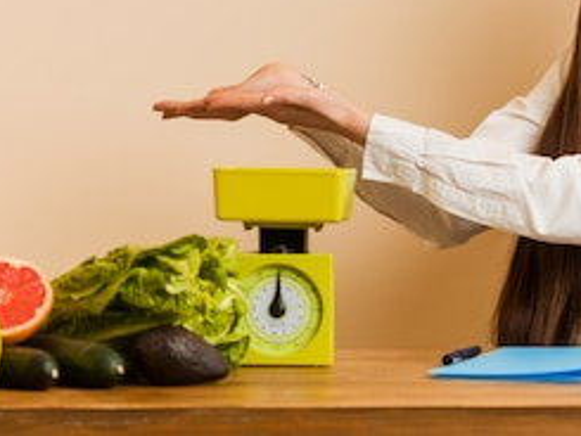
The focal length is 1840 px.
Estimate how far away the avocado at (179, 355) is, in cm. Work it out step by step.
Edge pixels: (130, 363), (227, 357)
True size ≈ 11.1 cm
Size in the image = √((227 − 130)² + (363 − 357)²) = 97 px
Distance = focal length × true size / size in the image = 1840 × 11.1 / 97 = 210.6 cm
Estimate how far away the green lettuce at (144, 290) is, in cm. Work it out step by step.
Edge pixels: (51, 280), (247, 307)
True size ≈ 23.5 cm
Size in the image = √((247 − 51)² + (307 − 280)²) = 198 px
Distance = focal length × true size / size in the image = 1840 × 23.5 / 198 = 218.4 cm
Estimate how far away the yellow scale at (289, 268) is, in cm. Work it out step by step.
Edge pixels: (282, 166), (282, 365)
True size ≈ 25.6 cm
Size in the image = 365 − 166 = 199 px
Distance = focal length × true size / size in the image = 1840 × 25.6 / 199 = 236.7 cm
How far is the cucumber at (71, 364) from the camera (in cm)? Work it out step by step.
Edge pixels: (27, 345), (124, 359)
True size ≈ 11.0 cm
Size in the image = √((124 − 27)² + (359 − 345)²) = 98 px
Distance = focal length × true size / size in the image = 1840 × 11.0 / 98 = 206.5 cm
